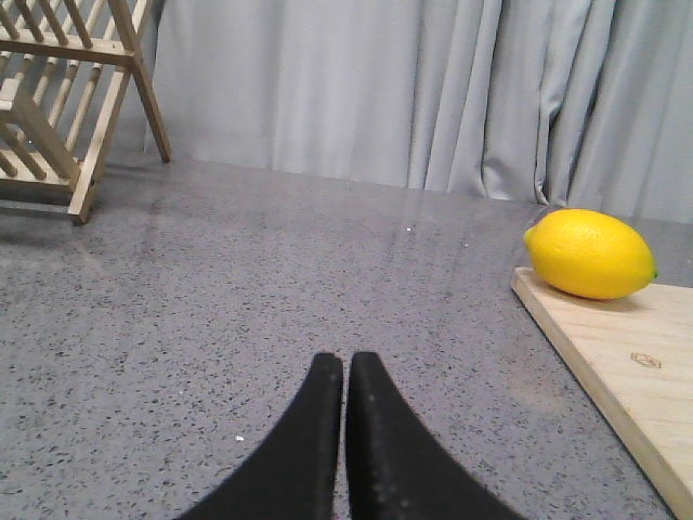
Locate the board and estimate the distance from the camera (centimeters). x=617, y=358, 32cm
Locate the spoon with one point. Spoon not found.
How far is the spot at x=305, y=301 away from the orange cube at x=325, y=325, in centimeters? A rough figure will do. No orange cube in this image.
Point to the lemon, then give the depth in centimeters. x=592, y=254, 37cm
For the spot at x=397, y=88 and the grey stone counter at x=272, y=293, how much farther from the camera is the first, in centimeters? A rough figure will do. 35
